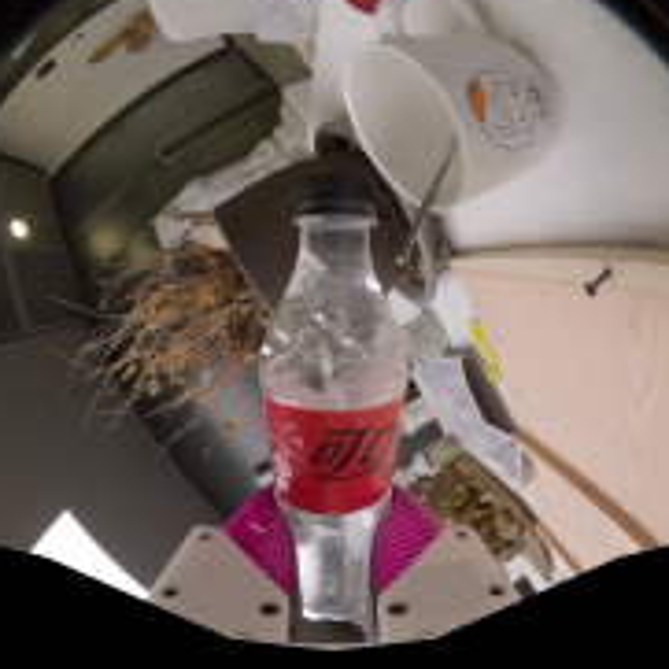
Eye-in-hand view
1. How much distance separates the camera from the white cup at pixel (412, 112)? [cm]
About 14.7 cm.
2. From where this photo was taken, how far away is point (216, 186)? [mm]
About 1836 mm.
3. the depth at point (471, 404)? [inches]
About 21.1 in.
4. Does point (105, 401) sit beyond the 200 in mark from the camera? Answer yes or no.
No.
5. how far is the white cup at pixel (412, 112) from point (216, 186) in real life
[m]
About 2.051 m.
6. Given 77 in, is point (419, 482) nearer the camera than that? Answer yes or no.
Yes.
